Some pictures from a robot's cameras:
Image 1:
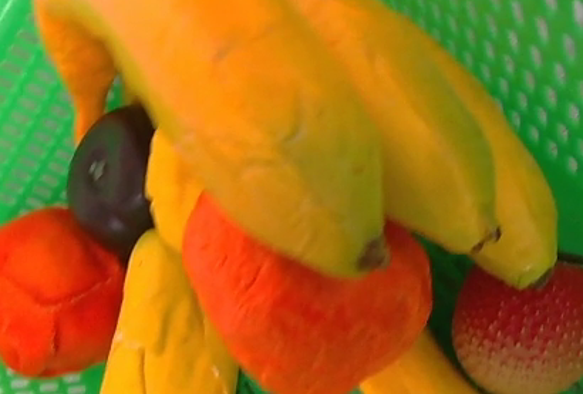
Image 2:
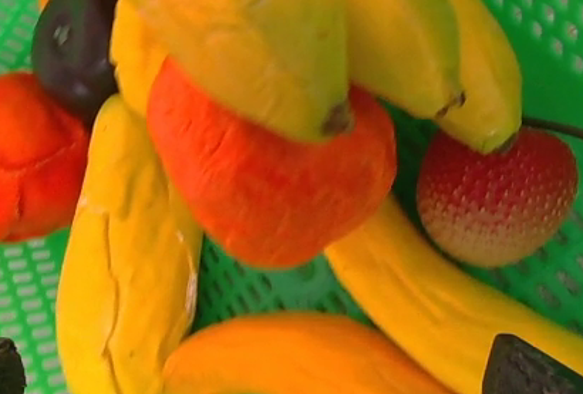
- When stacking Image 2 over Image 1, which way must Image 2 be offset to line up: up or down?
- down
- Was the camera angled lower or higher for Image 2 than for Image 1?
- lower
